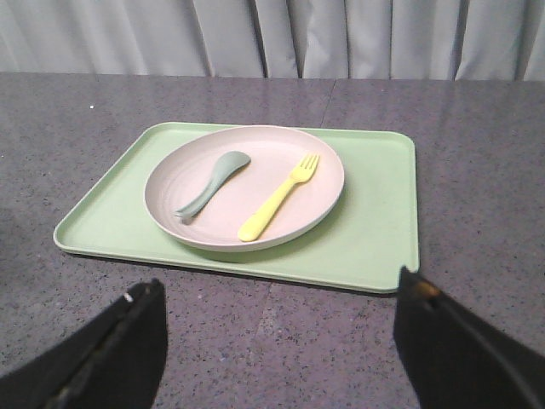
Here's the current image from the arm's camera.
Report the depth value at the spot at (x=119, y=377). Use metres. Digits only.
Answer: 0.087
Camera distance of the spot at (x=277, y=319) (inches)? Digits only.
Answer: 14.1
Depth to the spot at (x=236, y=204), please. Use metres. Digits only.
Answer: 0.476
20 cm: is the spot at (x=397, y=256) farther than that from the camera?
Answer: yes
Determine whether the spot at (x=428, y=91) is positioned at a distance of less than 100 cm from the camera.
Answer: yes
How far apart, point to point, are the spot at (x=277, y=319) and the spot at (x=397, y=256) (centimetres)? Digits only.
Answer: 13.1
